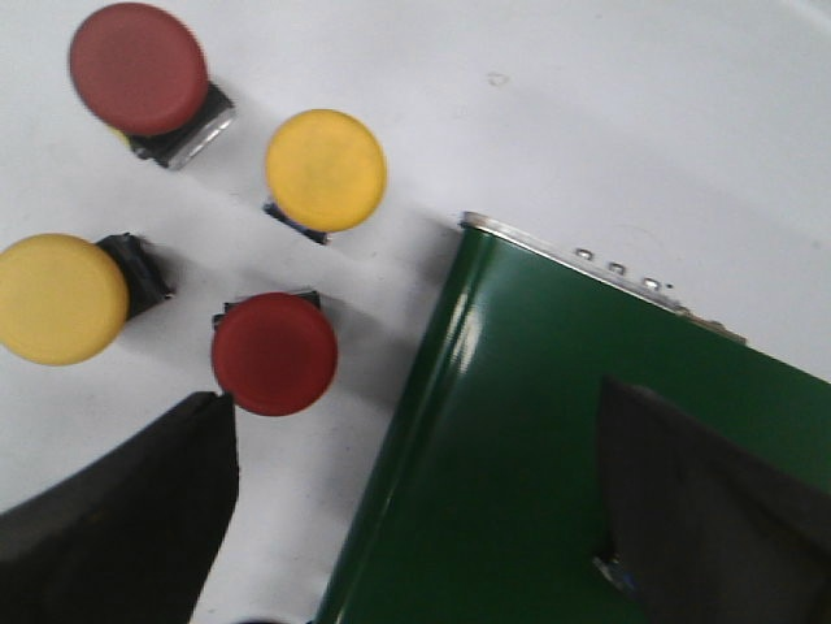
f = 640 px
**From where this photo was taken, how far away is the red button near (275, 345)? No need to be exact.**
20 centimeters

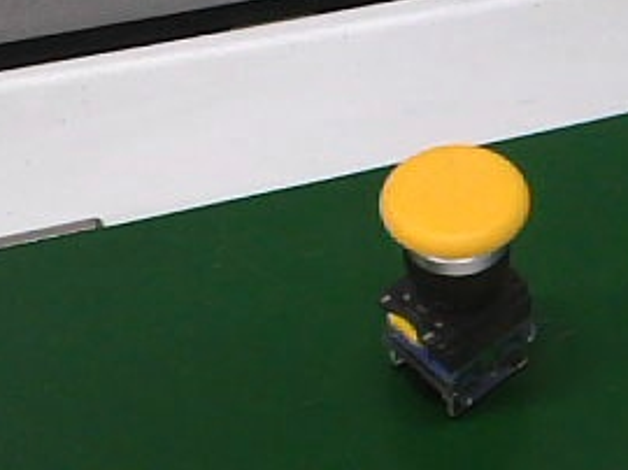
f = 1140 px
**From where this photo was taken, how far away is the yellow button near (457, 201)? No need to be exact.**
29 centimeters

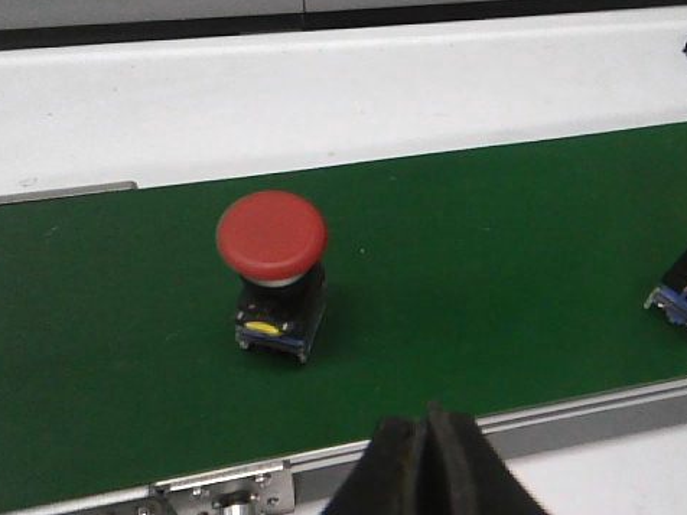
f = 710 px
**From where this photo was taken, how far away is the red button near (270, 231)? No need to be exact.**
25 centimeters

